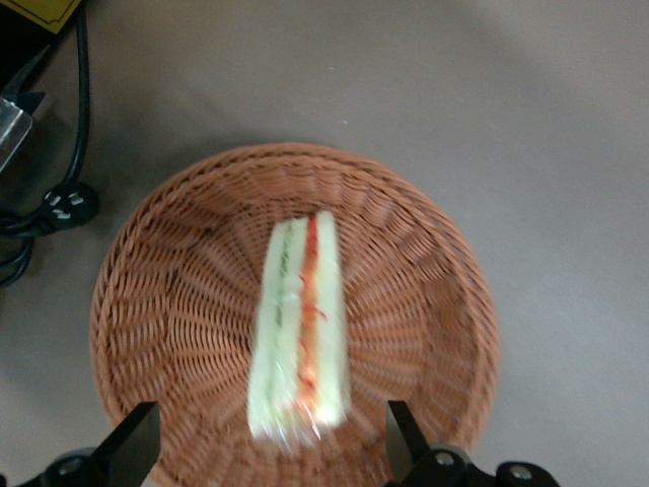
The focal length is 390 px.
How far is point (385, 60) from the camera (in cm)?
30.5
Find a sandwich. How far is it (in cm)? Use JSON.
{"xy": [303, 330], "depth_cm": 22.5}
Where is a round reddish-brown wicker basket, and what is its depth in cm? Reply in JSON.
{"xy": [184, 305], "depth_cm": 32.1}
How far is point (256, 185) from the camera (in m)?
0.286
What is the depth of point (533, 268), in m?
0.311
